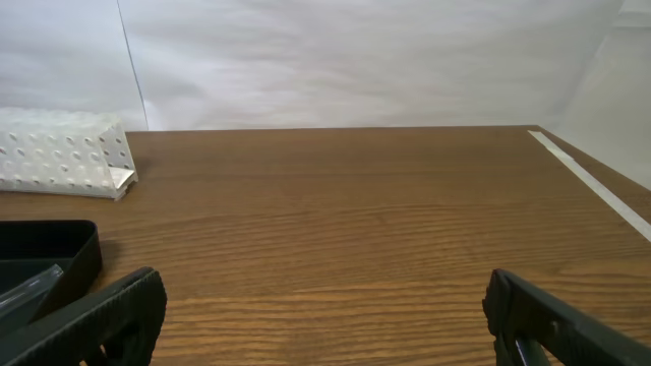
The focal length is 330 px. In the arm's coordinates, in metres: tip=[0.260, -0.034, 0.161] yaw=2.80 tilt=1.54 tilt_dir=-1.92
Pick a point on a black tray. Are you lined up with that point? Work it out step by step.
Black tray: pixel (42, 244)
Spot straight below the gripper: below the picture
Offset right in the picture ~ -0.268 m
Offset up in the picture ~ 0.173 m
Picture right, in the arm's axes = (cos(yaw), sin(yaw)) = (cos(2.80), sin(2.80)) = (-0.942, 0.335)
Picture up, in the arm's axes = (-sin(yaw), cos(yaw)) = (-0.335, -0.942)
Move = offset right * picture right + offset up * picture up = -0.268 * (-0.942, 0.335) + 0.173 * (-0.335, -0.942) = (0.195, -0.253) m
New position = tip + move = (0.260, -0.034) + (0.195, -0.253) = (0.455, -0.287) m
Distance to move = sqrt(0.195**2 + (-0.253)**2) = 0.319 m
Lined up (within 0.02 m)? 0.319 >= 0.02, so no
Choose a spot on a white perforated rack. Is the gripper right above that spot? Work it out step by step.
White perforated rack: pixel (64, 147)
Spot straight below the gripper: below the picture
Offset right in the picture ~ -0.308 m
Offset up in the picture ~ 0.286 m
Picture right, in the arm's axes = (cos(yaw), sin(yaw)) = (cos(2.80), sin(2.80)) = (-0.942, 0.335)
Picture up, in the arm's axes = (-sin(yaw), cos(yaw)) = (-0.335, -0.942)
Move = offset right * picture right + offset up * picture up = -0.308 * (-0.942, 0.335) + 0.286 * (-0.335, -0.942) = (0.194, -0.373) m
New position = tip + move = (0.260, -0.034) + (0.194, -0.373) = (0.454, -0.407) m
Distance to move = sqrt(0.194**2 + (-0.373)**2) = 0.420 m
Lined up (within 0.02 m)? 0.420 >= 0.02, so no
